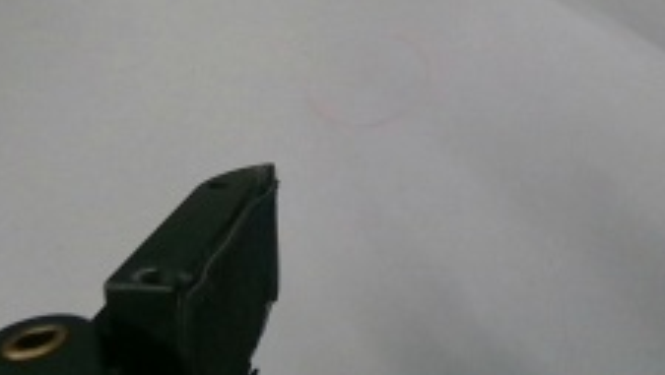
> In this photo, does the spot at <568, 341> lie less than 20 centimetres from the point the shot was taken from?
yes
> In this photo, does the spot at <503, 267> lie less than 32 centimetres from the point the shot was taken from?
yes
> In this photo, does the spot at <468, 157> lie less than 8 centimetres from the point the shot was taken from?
no
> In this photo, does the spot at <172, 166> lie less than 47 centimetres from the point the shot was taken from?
yes
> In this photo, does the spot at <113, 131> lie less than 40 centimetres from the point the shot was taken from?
yes
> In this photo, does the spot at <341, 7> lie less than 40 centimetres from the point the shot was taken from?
yes
